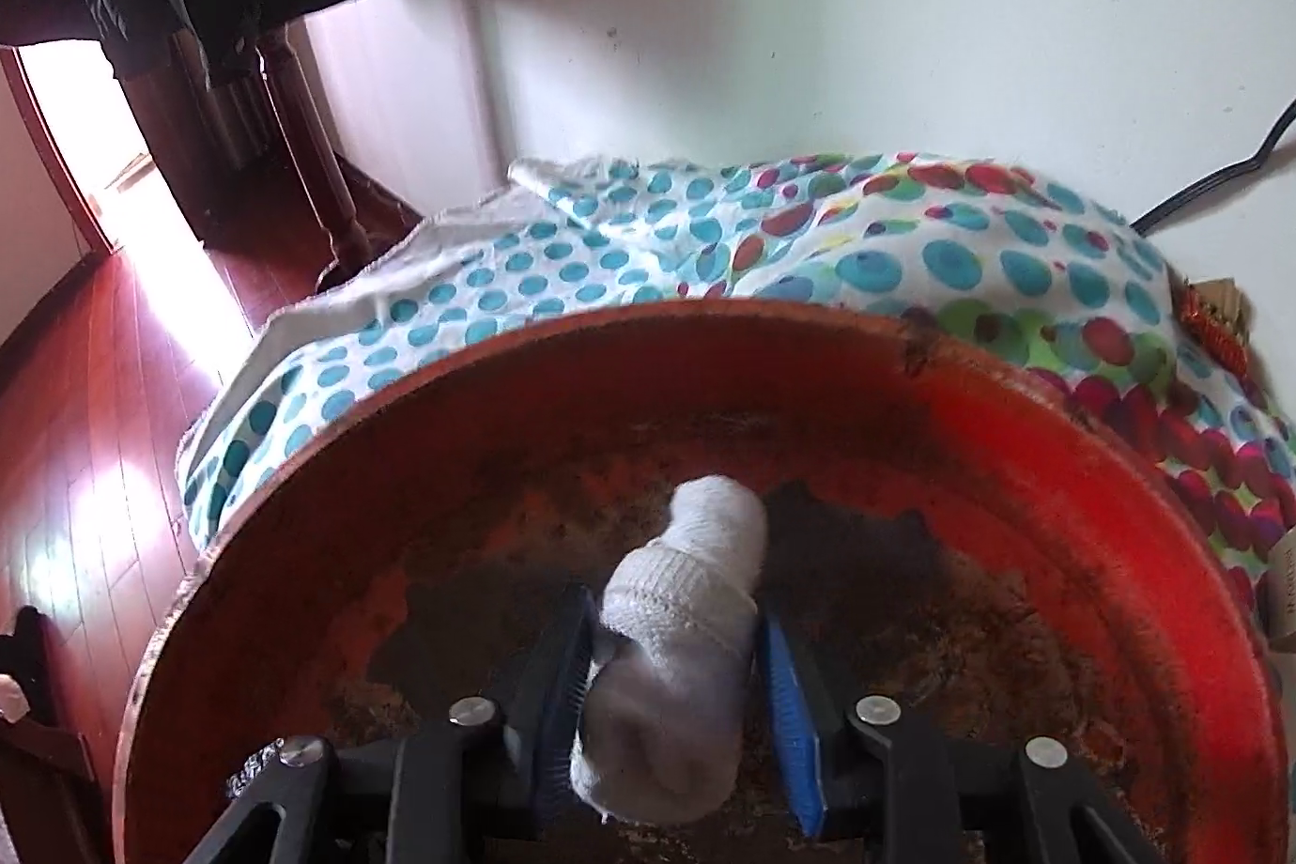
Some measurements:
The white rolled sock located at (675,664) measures 29 mm across.
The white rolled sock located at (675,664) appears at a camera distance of 101 mm.
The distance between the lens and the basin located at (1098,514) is 142 mm.
